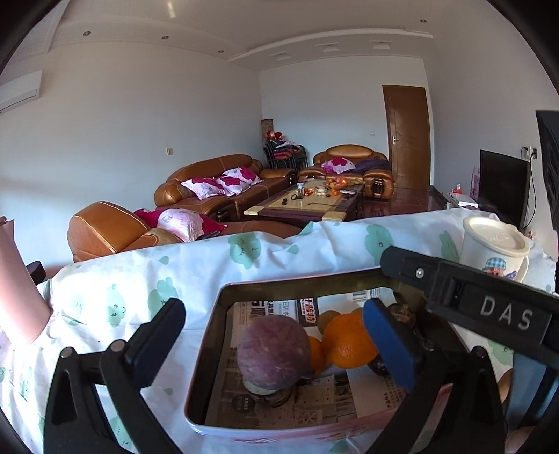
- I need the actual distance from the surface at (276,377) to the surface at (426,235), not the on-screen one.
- ~27.3 cm.
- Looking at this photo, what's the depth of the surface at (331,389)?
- ~13.7 cm.
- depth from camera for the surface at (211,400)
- ~13.3 cm.
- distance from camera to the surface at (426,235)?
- ~24.7 cm.
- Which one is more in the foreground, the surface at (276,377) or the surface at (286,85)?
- The surface at (276,377).
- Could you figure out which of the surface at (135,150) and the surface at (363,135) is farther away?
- The surface at (363,135).
